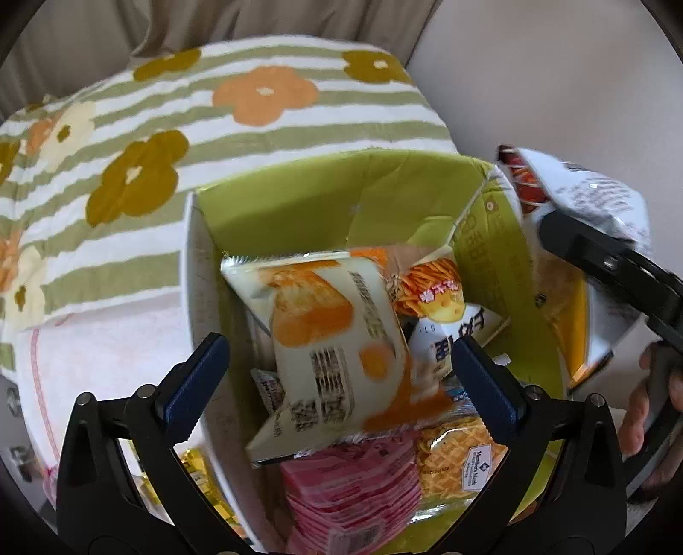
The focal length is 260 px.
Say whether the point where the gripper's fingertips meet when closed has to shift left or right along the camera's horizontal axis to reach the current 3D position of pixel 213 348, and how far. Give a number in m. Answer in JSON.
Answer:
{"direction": "left", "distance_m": 0.051}

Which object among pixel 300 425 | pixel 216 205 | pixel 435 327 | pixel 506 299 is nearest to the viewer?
pixel 300 425

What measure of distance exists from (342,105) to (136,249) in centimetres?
60.5

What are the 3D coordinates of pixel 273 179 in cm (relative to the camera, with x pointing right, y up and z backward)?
(-4.5, 5.3, -16.0)

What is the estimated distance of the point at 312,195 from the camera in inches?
7.11

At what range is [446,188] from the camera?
8.37 inches

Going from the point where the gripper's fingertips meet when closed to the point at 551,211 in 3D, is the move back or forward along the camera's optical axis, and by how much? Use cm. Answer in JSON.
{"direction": "back", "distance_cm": 4.4}

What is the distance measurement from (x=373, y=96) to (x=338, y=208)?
63.4cm

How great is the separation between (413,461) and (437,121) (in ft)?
2.58

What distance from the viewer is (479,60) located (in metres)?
0.59

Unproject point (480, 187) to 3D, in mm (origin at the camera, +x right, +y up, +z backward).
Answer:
(128, 70, -213)

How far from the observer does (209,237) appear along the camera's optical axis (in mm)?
156

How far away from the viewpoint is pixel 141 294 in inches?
14.26

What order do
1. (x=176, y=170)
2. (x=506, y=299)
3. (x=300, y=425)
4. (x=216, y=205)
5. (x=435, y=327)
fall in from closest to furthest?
(x=300, y=425)
(x=216, y=205)
(x=435, y=327)
(x=506, y=299)
(x=176, y=170)

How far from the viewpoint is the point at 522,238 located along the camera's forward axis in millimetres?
182

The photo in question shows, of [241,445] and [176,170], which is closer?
[241,445]

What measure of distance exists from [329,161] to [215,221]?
0.09 meters

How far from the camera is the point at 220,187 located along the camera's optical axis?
146mm

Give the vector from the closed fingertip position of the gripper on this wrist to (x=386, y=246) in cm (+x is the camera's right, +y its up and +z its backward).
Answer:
(4.4, 5.1, -13.1)

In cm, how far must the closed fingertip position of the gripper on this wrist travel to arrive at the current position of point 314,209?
9.8

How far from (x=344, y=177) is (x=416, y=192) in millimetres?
69

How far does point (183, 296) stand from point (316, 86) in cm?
72.1

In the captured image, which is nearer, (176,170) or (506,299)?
(506,299)

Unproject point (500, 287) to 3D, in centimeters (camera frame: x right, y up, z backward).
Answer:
(14.3, -2.3, -20.6)

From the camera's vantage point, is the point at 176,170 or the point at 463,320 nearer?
the point at 463,320

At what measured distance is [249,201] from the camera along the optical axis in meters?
0.16

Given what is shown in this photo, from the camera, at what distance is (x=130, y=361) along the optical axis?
0.632 ft
